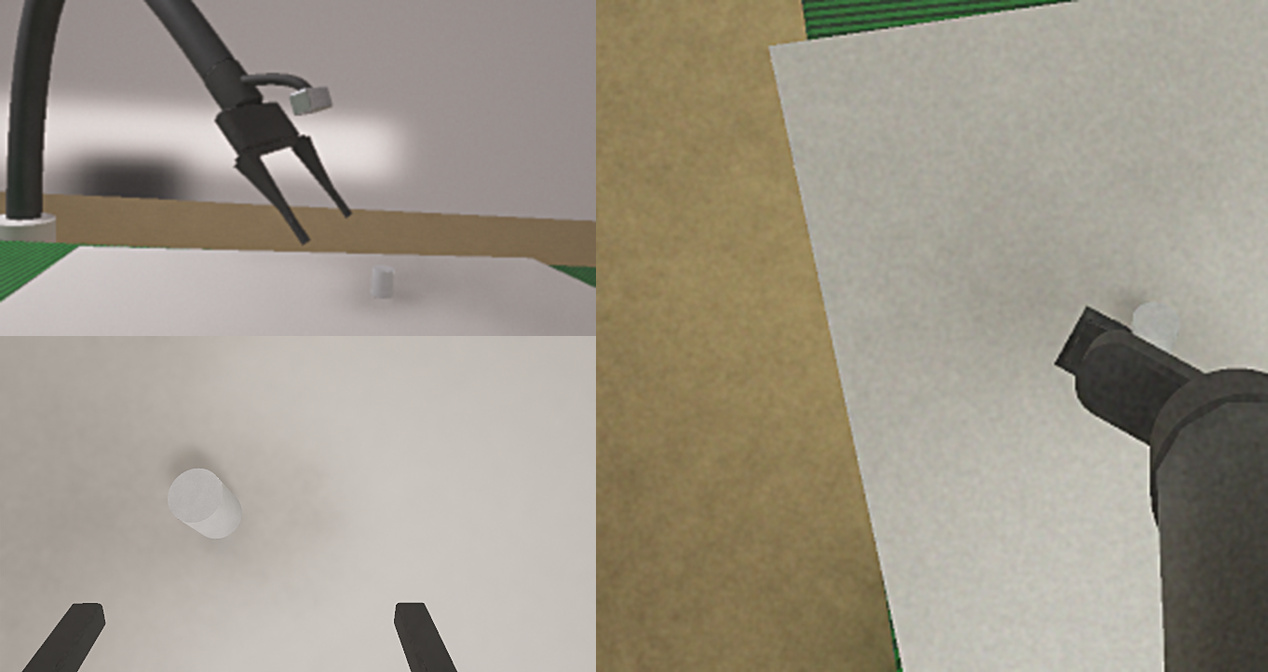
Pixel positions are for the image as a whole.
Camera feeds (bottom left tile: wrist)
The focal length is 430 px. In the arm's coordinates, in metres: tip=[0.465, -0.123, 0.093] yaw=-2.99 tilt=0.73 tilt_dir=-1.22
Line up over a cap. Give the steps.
Cap: at (204, 504)
Spot straight below the gripper: (291, 622)
Error right in the image ≈ -0.033 m
Error up in the image ≈ 0.050 m
Image right, in the arm's axes = (cos(yaw), sin(yaw)) = (cos(-2.99), sin(-2.99)) = (-0.989, -0.151)
Image up, in the arm's axes = (-sin(yaw), cos(yaw)) = (0.151, -0.989)
Move = error right × image right + error up × image up = -0.033 × (-0.989, -0.151) + 0.050 × (0.151, -0.989) = (0.040, -0.044) m
New position = tip + move = (0.465, -0.123) + (0.040, -0.044) = (0.505, -0.167) m
Distance to move = √(0.040² + (-0.044)²) = 0.059 m
Lined up before the move (within 0.02 m)? 0.059 ≥ 0.02, so no
